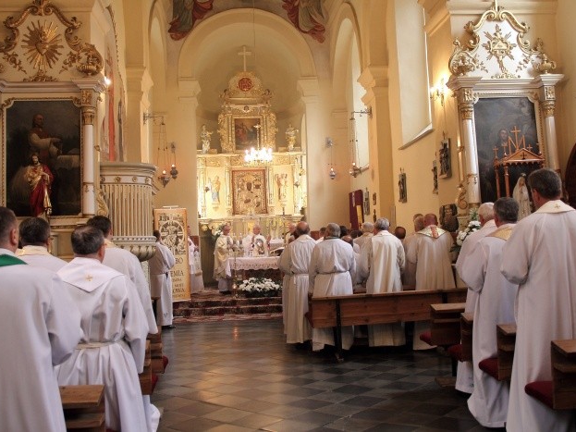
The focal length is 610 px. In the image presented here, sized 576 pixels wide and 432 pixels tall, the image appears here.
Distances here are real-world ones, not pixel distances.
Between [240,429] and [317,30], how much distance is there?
16185mm

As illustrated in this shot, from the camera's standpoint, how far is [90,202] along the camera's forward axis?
8469mm

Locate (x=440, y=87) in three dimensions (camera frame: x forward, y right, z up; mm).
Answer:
(10139, 2527, 2129)

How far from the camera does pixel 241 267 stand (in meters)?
14.9

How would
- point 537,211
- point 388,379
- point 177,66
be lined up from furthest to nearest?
point 177,66
point 388,379
point 537,211

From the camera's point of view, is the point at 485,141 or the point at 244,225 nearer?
the point at 485,141

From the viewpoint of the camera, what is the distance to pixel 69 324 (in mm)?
2775

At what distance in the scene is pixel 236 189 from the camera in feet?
66.9

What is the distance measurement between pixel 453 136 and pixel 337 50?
31.5 feet

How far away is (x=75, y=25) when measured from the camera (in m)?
8.72

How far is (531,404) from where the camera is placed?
146 inches

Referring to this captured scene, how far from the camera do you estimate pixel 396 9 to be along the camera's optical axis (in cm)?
1313

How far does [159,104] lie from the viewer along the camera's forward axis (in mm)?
18499

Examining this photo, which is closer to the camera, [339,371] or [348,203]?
[339,371]

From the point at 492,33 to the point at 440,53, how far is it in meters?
0.92

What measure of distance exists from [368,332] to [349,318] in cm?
74

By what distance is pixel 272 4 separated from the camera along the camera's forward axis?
19.1 meters

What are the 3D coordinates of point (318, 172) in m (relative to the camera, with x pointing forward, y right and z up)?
(19.31, 0.96, 1.37)

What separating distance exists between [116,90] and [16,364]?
32.4ft

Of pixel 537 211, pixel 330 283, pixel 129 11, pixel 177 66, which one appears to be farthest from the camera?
pixel 177 66

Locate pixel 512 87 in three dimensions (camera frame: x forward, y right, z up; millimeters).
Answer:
(9349, 3429, 1961)

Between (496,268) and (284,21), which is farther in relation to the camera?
(284,21)

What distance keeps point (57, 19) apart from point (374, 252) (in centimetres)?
560
